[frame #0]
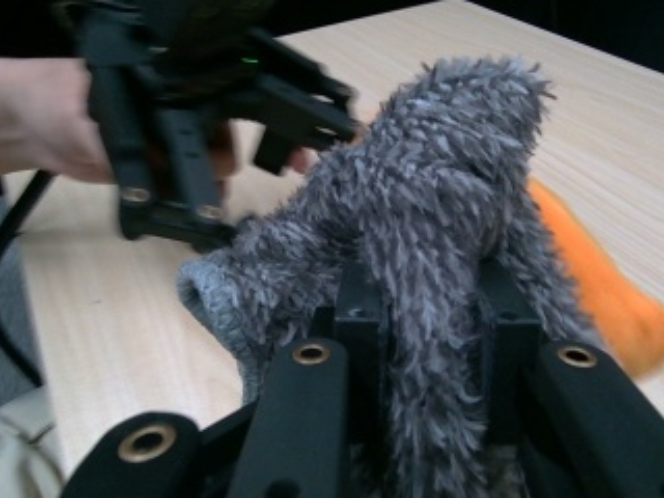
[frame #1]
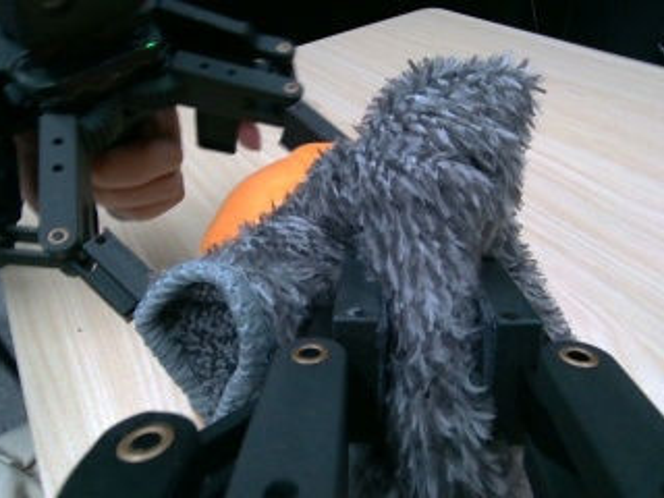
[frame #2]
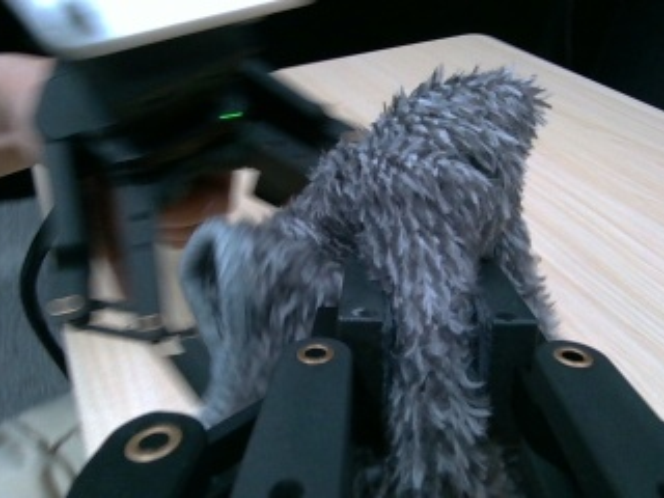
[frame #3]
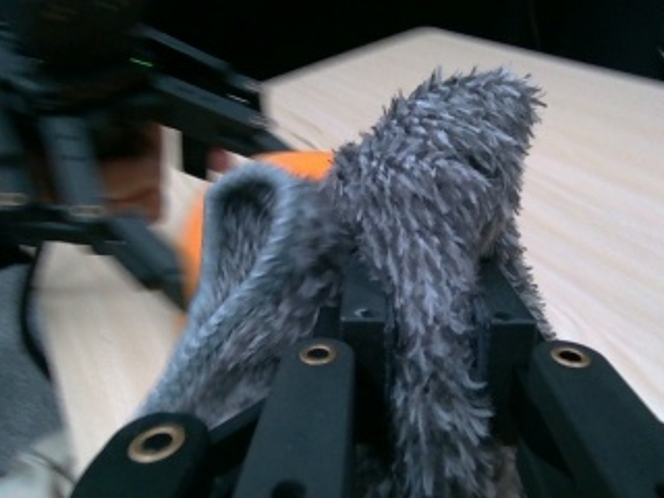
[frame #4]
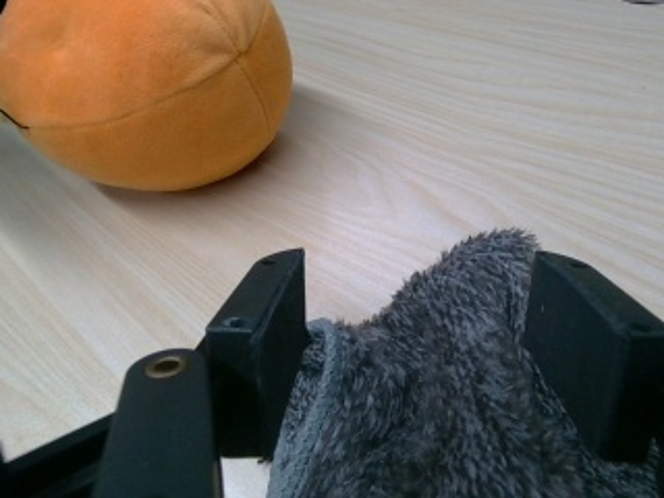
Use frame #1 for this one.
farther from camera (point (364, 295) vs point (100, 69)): point (100, 69)
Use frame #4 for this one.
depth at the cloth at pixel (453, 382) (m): 0.114
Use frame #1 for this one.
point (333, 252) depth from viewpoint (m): 0.092
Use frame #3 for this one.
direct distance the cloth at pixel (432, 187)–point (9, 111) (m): 0.163
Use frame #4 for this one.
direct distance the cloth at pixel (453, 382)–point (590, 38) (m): 0.276
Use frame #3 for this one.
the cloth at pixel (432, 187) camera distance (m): 0.080
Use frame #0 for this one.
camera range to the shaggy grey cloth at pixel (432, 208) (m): 0.080
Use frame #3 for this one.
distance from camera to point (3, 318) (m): 1.417
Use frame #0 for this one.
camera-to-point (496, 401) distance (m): 0.073
